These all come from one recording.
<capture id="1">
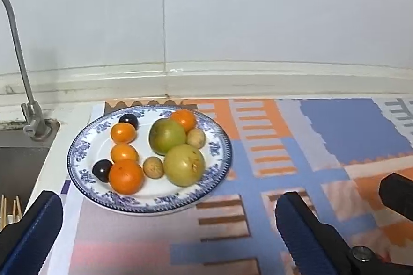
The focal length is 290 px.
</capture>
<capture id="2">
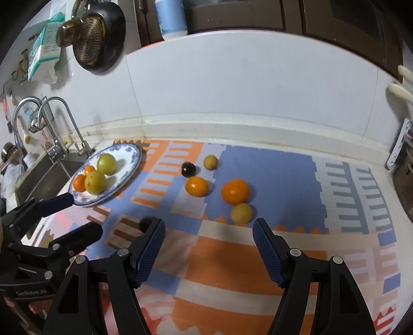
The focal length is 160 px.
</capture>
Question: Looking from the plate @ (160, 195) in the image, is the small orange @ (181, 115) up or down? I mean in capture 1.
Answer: up

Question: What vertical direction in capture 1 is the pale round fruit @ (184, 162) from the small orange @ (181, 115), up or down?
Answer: down

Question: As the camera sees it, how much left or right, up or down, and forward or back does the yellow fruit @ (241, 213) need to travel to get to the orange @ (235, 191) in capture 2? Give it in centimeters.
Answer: left: 0.6, up: 2.6 and forward: 1.6

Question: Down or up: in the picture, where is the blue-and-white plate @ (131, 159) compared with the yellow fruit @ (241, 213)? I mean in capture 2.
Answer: up

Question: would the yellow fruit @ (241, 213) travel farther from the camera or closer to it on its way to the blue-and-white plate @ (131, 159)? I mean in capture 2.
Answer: farther

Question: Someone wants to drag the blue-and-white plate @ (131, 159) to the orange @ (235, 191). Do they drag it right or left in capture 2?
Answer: right

